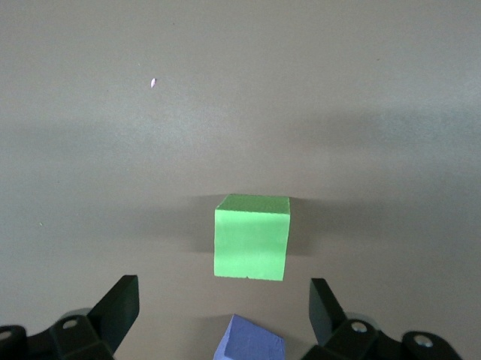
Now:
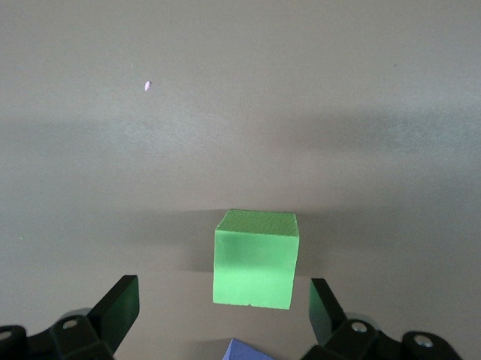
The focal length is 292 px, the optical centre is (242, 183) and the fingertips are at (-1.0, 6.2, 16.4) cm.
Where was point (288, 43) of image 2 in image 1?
[279, 41]
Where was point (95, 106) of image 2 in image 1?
[106, 102]
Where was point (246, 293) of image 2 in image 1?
[243, 266]
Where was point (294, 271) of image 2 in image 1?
[286, 246]
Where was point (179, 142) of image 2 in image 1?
[183, 134]
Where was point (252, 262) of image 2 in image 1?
[248, 238]
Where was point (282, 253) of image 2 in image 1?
[275, 230]
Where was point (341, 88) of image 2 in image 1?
[330, 83]
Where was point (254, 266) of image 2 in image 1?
[250, 242]
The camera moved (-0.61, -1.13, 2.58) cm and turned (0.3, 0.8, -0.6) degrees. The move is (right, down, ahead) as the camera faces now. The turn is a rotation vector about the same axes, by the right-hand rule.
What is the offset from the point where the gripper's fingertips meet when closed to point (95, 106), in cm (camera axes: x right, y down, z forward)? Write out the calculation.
In image 1: (106, 102)
Lens distortion: small
Corrected for the turn = (106, 102) rotated by (-0.3, -0.8, 0.6) degrees = (102, 102)
Shift in x = 102 - 95 = 7 px, too small to triangulate
Depth ≈ 26.7 cm
Right of the camera ≈ -13.6 cm
Down from the camera ≈ -7.1 cm
From the fingertips = (right, down, depth) - fingertips = (-13.6, -7.1, 26.7) - (-1.0, 6.2, 16.4) = (-12.6, -13.3, 10.3) cm
Between the fingers? no
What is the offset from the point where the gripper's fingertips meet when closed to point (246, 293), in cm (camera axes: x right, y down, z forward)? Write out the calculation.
In image 1: (243, 266)
Lens distortion: small
Corrected for the turn = (243, 266) rotated by (-0.3, -0.8, 0.6) degrees = (238, 268)
Shift in y = 268 - 293 = -25 px
Pixels from centre = 268 - 183 = 85 px
Depth = (focal length * move down - pixels from centre * move ahead) / shift = (292 * (-1.13) - 85 * 2.58) / (-25) = (-329.96 - 219.3) / (-25) = -549.26 / (-25) = 22.0 cm
Right of the camera ≈ 0.2 cm
Down from the camera ≈ 8.4 cm
From the fingertips = (right, down, depth) - fingertips = (0.2, 8.4, 22.0) - (-1.0, 6.2, 16.4) = (1.2, 2.2, 5.6) cm
Between the fingers? no
